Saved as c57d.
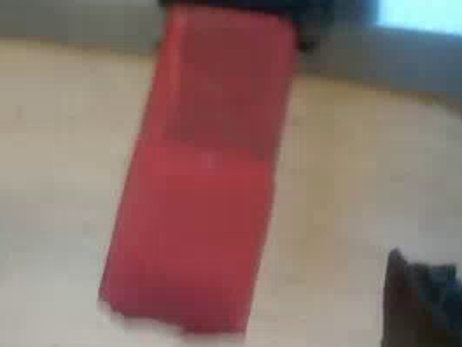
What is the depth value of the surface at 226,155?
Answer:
6.1 inches
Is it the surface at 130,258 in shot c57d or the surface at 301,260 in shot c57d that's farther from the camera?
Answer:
The surface at 301,260 in shot c57d
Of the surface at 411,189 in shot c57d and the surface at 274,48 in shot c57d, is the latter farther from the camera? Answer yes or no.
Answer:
No
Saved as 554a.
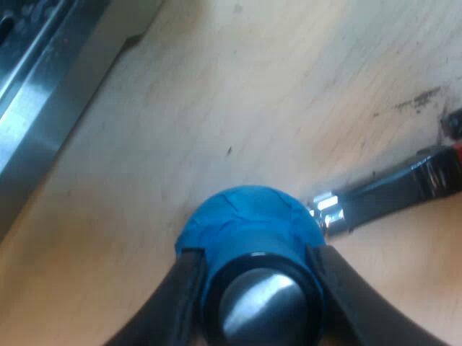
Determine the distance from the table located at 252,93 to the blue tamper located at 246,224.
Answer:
5.8 inches
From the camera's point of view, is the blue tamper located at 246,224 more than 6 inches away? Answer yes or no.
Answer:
No
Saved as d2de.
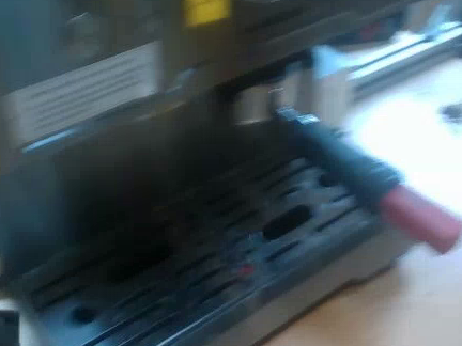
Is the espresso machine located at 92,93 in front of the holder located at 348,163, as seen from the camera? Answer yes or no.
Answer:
Yes
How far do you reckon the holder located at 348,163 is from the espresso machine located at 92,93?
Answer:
6.7 inches
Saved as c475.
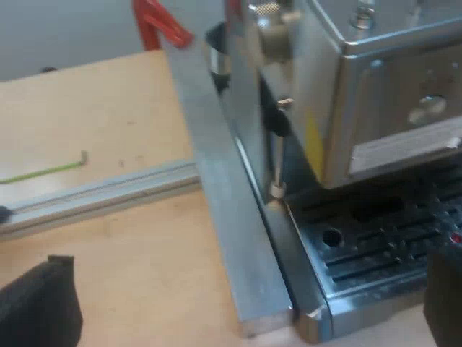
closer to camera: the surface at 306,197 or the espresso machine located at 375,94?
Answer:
The espresso machine located at 375,94
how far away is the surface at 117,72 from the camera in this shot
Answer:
26.1 inches
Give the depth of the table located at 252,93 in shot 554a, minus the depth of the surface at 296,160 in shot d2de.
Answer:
-12.0 inches
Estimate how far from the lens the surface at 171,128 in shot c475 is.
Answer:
23.4 inches
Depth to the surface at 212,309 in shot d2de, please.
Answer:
17.0 inches
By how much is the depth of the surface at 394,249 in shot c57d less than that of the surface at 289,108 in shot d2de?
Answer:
5.9 inches
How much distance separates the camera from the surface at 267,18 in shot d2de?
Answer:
13.0 inches
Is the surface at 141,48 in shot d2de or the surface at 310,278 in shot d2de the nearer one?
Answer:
The surface at 141,48 in shot d2de
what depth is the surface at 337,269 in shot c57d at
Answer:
11.9 inches
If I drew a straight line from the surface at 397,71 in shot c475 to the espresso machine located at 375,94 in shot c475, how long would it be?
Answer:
0.5 inches
